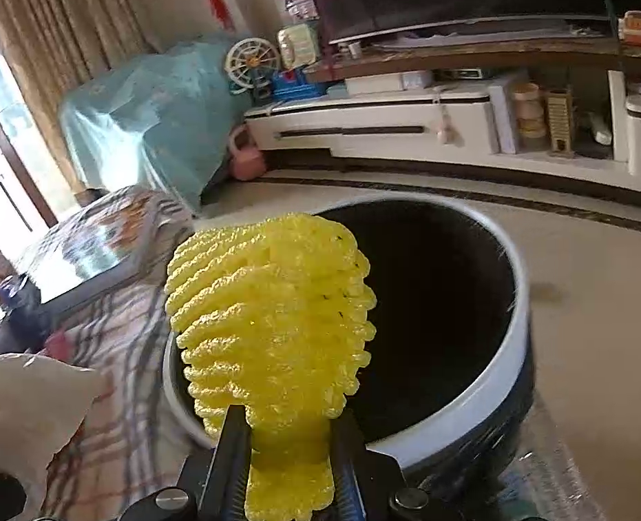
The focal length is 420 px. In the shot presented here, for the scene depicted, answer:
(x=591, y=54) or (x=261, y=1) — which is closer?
(x=591, y=54)

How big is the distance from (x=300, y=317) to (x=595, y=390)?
0.73m

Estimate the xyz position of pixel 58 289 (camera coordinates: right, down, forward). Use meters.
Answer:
(-0.274, 0.025, 0.386)

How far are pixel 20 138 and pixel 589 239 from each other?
2.88m

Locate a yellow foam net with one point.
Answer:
[277, 319]

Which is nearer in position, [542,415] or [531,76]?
[542,415]

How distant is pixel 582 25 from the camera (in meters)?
0.94

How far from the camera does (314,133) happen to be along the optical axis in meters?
1.68

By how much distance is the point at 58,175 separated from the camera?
225.9 cm

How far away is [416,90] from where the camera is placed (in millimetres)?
1307

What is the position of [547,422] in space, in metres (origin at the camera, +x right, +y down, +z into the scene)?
(0.268, 0.178, 0.418)

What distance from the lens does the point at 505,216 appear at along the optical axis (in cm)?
113.1

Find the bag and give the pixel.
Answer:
(16,409)

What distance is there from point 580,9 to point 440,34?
506 mm

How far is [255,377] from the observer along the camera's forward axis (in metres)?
0.11

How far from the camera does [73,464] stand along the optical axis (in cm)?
21.1

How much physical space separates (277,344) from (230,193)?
1914 millimetres

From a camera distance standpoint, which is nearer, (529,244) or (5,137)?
(529,244)

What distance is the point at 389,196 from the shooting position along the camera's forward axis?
0.29m
